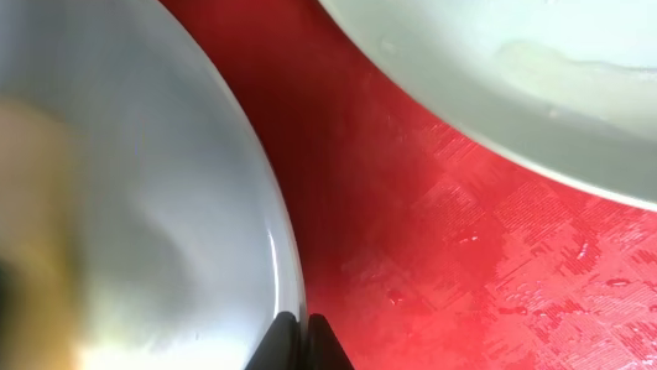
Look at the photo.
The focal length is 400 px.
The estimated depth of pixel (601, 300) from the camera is 93 millimetres.
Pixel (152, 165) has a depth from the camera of 110 millimetres.
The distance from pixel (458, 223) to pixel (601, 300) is 34 millimetres.
